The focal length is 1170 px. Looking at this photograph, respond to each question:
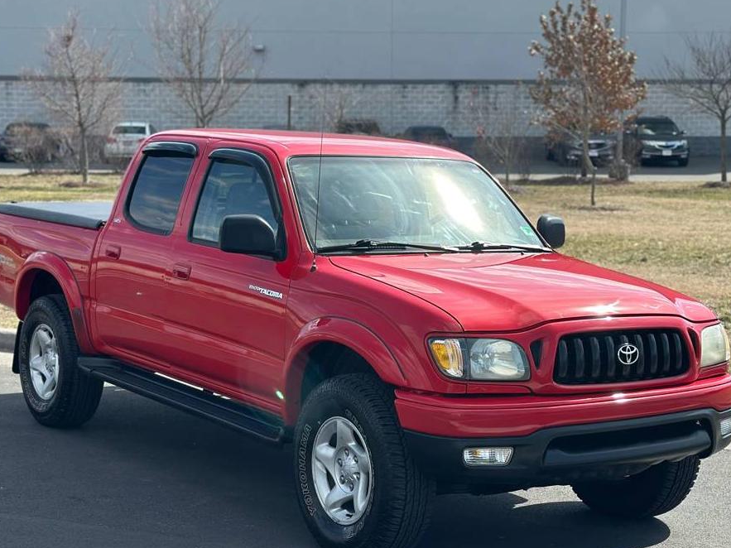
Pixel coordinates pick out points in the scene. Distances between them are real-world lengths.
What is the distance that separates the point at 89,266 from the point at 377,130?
35.7 m

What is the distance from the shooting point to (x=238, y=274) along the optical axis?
6005mm

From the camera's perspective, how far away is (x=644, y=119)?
1805 inches

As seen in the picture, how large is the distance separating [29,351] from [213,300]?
2261 mm

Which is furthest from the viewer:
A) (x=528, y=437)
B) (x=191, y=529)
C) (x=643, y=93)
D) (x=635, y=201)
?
(x=643, y=93)

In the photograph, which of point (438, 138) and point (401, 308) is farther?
point (438, 138)

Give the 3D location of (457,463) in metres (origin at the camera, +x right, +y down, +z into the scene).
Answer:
(0.37, 0.77, 4.77)

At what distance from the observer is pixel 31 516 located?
5790 mm

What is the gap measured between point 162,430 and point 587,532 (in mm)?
3089

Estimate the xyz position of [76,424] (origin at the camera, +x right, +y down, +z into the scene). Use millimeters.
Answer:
(-1874, 975, 7591)

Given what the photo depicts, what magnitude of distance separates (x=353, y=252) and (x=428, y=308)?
0.96 m

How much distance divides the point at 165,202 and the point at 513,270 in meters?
2.26

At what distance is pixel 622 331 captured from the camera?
16.7ft

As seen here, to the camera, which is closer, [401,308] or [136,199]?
[401,308]

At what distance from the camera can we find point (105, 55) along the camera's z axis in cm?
4396

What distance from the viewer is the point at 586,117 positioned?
98.5 ft

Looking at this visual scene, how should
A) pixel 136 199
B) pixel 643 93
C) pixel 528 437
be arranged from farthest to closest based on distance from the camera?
pixel 643 93
pixel 136 199
pixel 528 437

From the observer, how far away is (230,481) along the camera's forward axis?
6.54 meters

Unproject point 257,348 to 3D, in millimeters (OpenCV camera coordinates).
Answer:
(-537, 374, 5859)

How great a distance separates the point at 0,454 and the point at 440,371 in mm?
3306

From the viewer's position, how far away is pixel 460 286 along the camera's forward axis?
522cm

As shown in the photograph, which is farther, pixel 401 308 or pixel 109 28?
pixel 109 28

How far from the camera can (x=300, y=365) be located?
5593 mm
